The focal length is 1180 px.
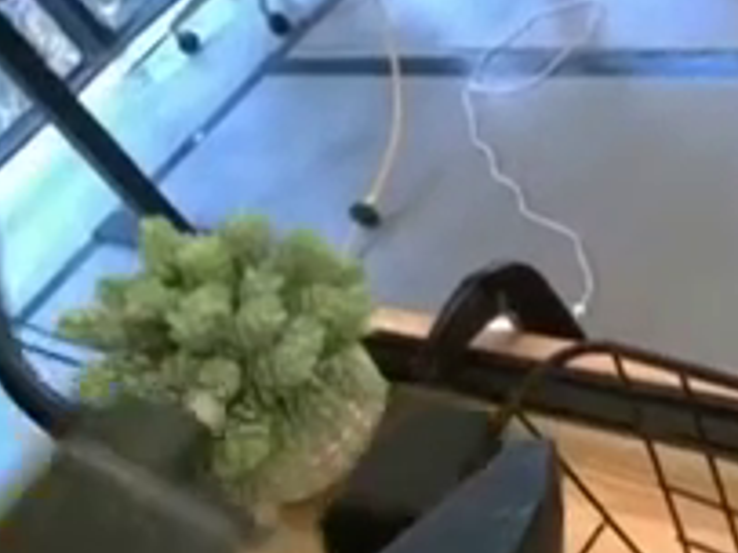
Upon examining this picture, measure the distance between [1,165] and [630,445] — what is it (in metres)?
3.39

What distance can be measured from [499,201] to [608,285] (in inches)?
17.02

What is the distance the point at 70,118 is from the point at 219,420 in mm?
2254

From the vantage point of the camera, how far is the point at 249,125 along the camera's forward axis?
3.28m

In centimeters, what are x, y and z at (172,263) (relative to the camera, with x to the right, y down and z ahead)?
(-8.6, -0.6, 57.1)

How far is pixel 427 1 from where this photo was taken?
10.776 feet

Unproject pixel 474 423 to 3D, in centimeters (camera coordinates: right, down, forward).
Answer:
(2.5, 3.4, 27.7)

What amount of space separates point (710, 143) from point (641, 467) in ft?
5.77

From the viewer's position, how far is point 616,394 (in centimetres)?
53.2

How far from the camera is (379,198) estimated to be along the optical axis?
2.65 meters

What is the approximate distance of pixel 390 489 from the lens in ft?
0.88

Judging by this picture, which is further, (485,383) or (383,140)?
(383,140)

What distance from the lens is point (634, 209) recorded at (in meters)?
2.14

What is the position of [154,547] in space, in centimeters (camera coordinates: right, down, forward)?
(-3.8, 5.0, 22.9)

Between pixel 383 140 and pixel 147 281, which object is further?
pixel 383 140

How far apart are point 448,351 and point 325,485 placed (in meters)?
0.09

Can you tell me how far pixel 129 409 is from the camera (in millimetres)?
232

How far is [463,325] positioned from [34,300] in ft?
8.48

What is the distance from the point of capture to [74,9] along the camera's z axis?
141.06 inches

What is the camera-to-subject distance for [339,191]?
276.2cm
